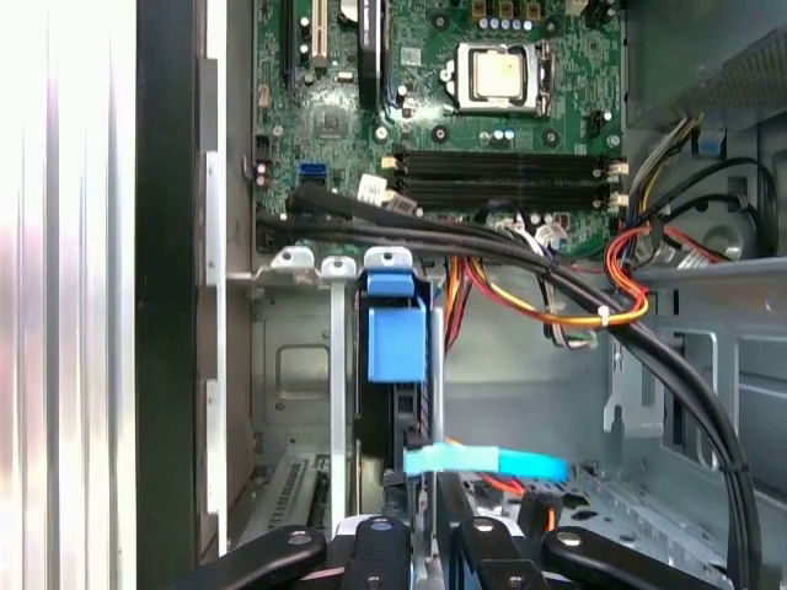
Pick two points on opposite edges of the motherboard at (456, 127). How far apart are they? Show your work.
Actual size ≈ 24.4 cm
Endpoints: (256, 127), (621, 127)
Apparent size = 621 - 256 = 365 px
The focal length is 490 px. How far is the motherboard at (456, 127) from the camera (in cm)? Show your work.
Distance = focal length × actual size / apparent size = 490 × 24.4 / 365 = 32.8 cm
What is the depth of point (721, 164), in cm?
30.3
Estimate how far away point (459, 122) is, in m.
0.321
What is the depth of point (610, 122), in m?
0.329
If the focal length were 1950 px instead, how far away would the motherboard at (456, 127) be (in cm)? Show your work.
Distance = focal length × actual size / apparent size = 1950 × 24.4 / 365 = 130.4 cm
